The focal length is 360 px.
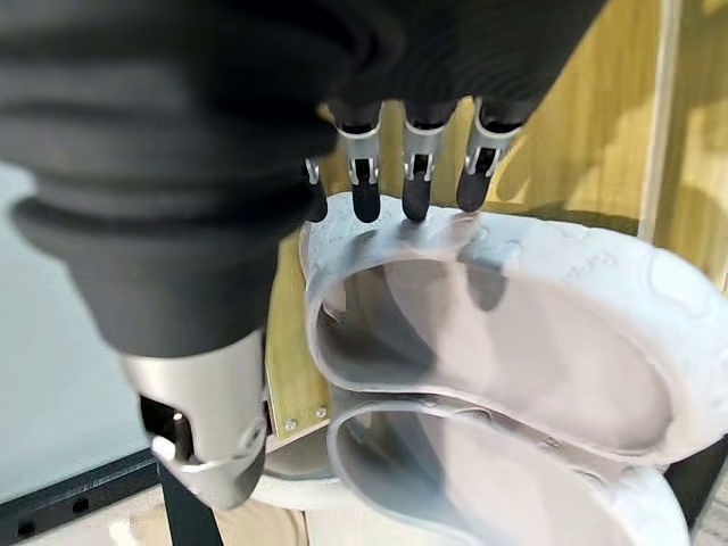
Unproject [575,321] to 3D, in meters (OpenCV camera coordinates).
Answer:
(0.077, 0.010, 0.120)

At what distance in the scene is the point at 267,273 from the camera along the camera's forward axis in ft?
0.202

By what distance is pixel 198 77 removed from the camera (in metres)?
0.039

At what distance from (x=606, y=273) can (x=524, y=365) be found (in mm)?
49

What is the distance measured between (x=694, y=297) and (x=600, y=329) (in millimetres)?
25

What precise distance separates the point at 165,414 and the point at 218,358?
15 mm

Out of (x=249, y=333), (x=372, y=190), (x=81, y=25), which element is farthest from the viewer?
(x=372, y=190)

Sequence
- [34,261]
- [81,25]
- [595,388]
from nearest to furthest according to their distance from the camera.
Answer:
[81,25] → [595,388] → [34,261]

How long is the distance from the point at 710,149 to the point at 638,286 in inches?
4.02

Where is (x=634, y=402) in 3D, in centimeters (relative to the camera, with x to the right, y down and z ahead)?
(9.2, 3.5, 11.4)

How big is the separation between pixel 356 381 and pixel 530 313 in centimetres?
8.3

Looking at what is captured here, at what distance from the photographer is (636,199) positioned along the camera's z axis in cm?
16.6

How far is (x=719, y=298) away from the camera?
0.098 meters

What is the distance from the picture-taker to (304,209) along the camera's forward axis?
0.061 meters

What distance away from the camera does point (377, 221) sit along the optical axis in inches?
6.25

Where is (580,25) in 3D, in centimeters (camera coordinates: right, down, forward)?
(4.0, -4.5, 6.0)

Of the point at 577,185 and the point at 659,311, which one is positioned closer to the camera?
the point at 659,311

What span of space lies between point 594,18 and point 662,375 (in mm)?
93

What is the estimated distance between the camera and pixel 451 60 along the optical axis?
6.2 cm

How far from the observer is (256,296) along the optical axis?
6.1 centimetres

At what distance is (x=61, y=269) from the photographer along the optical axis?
0.223m

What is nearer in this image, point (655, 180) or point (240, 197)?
point (240, 197)

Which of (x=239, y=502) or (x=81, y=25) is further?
(x=239, y=502)
